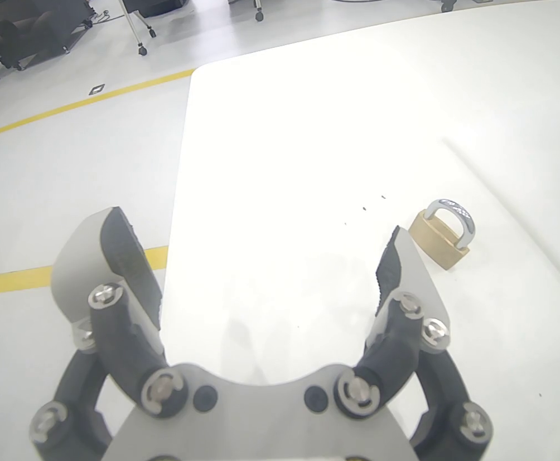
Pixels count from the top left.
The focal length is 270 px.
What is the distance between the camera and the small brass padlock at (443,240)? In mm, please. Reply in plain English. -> The camera is 209 mm from the small brass padlock at (443,240).
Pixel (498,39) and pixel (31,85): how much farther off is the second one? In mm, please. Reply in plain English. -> Approximately 1939 mm.
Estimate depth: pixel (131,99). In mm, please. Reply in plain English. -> It's roughly 1793 mm from the lens.
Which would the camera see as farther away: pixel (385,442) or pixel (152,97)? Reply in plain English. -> Pixel (152,97) is further away.
